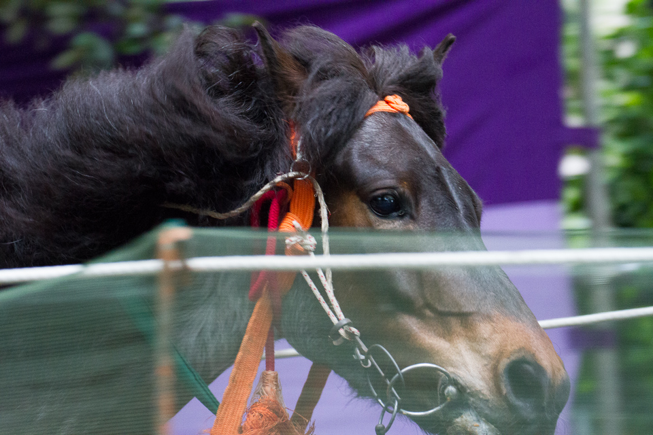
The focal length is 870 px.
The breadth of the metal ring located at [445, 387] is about 3.1 in.
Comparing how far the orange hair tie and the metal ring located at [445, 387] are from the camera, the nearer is the metal ring.
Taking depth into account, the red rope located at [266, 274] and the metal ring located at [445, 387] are 9.7 in apart.
